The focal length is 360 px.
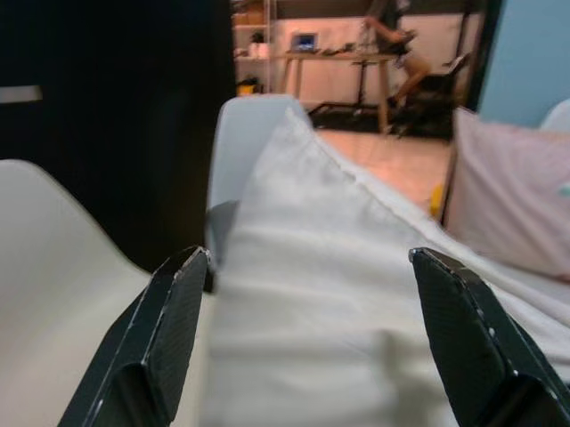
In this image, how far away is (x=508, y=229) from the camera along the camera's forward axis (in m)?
0.826

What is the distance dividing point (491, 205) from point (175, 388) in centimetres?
90.1

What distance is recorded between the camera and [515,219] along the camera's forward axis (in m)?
0.814

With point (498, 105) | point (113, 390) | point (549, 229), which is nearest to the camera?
point (113, 390)

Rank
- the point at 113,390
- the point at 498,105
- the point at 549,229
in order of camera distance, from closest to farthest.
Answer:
1. the point at 113,390
2. the point at 549,229
3. the point at 498,105

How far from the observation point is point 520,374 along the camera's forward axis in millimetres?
66

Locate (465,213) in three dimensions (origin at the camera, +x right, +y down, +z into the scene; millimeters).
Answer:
(422, 5, 875)

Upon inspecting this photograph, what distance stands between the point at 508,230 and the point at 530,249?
0.058 metres

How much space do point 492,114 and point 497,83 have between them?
76 millimetres

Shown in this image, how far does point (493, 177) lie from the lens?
830 millimetres

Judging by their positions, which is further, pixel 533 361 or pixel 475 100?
pixel 475 100

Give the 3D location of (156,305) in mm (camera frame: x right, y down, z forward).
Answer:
(-28, 20, 78)

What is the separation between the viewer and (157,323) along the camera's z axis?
7.5cm

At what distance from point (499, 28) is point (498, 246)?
520 mm

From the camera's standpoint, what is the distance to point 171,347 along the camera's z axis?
0.078 metres

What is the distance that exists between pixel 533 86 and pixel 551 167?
24.2cm

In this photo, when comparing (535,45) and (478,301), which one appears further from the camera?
(535,45)

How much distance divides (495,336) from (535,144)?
0.899 m

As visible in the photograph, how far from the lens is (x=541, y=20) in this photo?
0.843m

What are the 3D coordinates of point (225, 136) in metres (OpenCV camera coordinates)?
(-0.177, -0.214, 1.058)

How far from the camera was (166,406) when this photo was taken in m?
0.074

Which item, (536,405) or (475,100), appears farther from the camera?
(475,100)

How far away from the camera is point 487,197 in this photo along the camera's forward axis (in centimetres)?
83.9
